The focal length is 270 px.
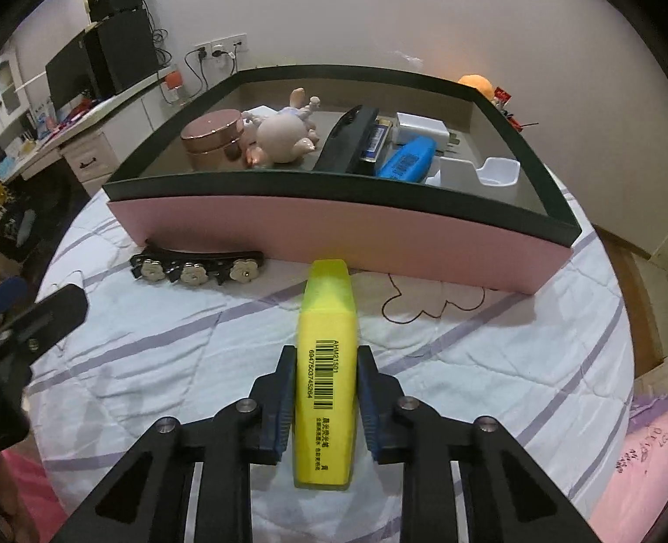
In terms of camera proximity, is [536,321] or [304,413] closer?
[304,413]

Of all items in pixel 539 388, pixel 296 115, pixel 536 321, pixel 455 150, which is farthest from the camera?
pixel 455 150

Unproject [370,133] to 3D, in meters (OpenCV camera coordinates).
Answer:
(0.029, -0.110, 0.194)

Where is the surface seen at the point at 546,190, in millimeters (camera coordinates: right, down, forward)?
(133, -53, 125)

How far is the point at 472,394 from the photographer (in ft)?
0.349

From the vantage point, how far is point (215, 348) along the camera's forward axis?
0.121 m

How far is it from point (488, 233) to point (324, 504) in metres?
0.144

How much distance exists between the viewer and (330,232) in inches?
5.33

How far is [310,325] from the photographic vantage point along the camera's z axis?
0.374 feet

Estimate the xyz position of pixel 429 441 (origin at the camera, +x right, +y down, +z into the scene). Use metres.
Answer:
(0.027, 0.046, 0.060)

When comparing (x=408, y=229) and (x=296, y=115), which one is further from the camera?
(x=296, y=115)

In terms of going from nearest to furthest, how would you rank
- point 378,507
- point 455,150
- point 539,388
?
point 378,507 → point 539,388 → point 455,150

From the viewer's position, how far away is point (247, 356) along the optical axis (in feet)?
0.391

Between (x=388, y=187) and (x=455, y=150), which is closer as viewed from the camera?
(x=388, y=187)

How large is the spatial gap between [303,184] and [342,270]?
4.9 cm

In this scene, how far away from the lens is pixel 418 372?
115 mm

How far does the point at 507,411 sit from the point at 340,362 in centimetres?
9.0

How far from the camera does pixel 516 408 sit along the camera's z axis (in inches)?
3.91

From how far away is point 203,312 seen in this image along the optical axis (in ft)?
0.433

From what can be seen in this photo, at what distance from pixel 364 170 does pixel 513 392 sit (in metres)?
0.167

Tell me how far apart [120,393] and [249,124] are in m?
0.192

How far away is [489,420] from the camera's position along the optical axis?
0.065 m

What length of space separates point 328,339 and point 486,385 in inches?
3.24
